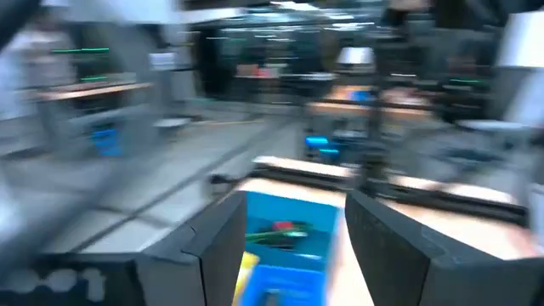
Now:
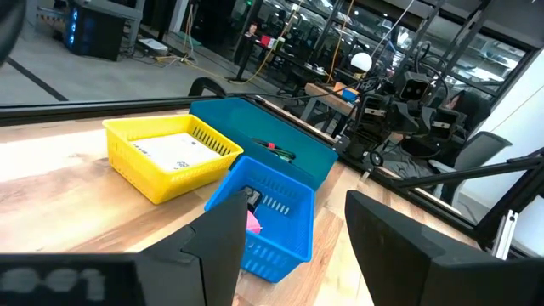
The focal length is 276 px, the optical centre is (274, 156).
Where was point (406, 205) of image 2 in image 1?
[439, 216]
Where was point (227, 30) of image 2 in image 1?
[227, 76]
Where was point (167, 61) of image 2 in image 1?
[188, 132]
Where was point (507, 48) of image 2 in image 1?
out of view
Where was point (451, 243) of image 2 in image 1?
on the gripper
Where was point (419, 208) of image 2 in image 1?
[454, 213]
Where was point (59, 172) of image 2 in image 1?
out of view
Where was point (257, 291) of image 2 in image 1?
out of view
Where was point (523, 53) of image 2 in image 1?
out of view
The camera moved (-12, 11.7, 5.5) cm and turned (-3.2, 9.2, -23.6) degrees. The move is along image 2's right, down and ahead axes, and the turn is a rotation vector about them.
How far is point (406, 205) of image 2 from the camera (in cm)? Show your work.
Same point in image 1: (439, 216)
Lens distortion: small
Corrected for the turn = (439, 216) rotated by (3.2, -9.2, 23.6) degrees = (352, 244)
Shift in x = 352 - 406 = -54 px
Pixels from centre = 352 - 274 = 78 px
Depth = (focal length × move right - pixels from centre × move ahead) / shift = (276 × (-12) - 78 × 5.5) / (-54) = (-3312 - 429) / (-54) = -3741 / (-54) = 69.3 cm
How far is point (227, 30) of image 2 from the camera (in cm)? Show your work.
Same point in image 1: (227, 76)
Lens distortion: small
Corrected for the turn = (227, 76) rotated by (3.2, -9.2, 23.6) degrees = (221, 34)
Shift in x = 221 - 227 = -6 px, too small to triangulate
Depth ≈ 478.5 cm
